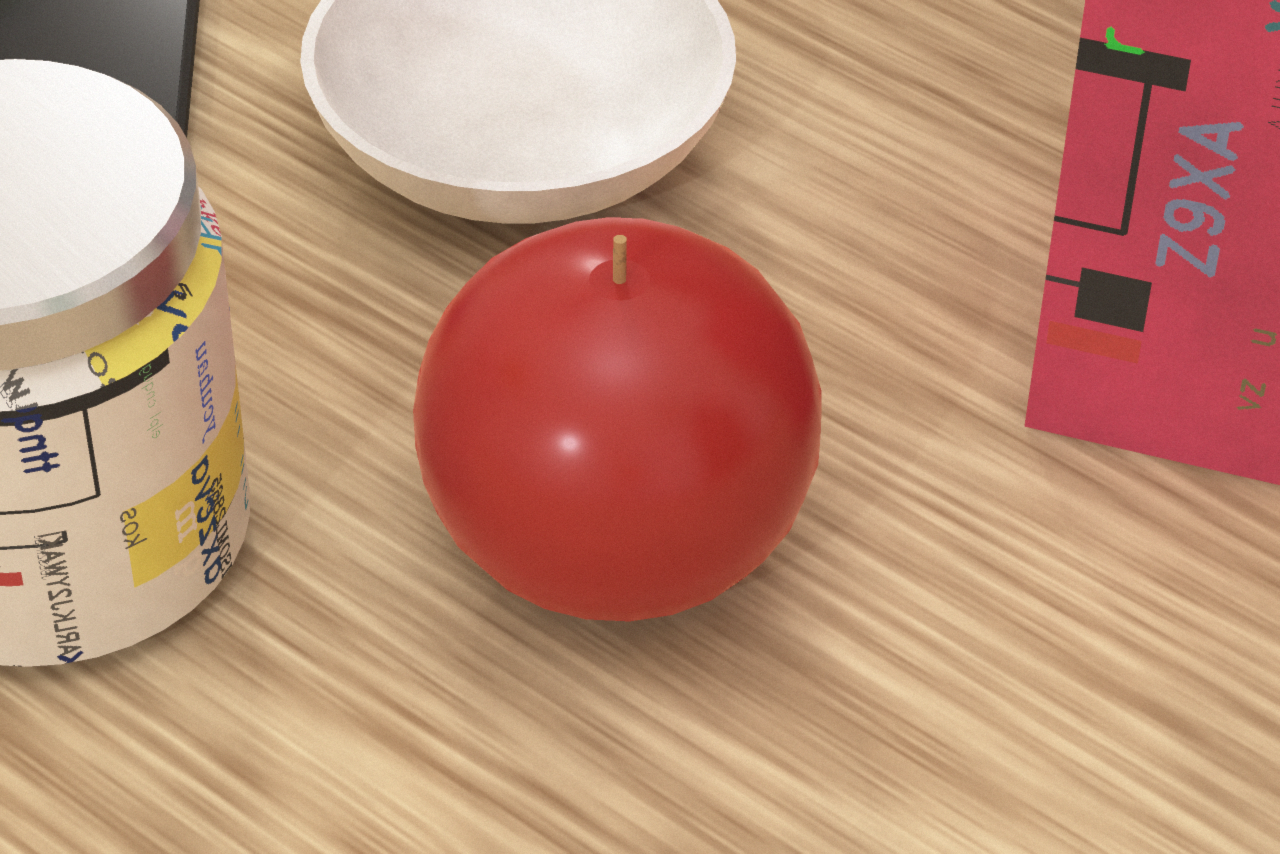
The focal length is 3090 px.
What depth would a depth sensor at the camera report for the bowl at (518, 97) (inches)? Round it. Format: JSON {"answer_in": 29}
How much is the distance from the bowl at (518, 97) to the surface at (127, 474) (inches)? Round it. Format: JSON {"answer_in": 7}
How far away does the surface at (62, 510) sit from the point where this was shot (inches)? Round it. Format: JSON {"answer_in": 23}
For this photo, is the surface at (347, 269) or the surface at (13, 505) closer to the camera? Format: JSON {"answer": "surface at (13, 505)"}
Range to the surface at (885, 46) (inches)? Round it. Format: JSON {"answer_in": 30}
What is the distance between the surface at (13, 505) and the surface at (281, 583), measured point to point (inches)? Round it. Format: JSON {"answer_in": 3}
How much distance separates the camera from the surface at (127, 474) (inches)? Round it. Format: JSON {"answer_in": 23}
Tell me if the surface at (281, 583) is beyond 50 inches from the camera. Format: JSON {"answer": false}
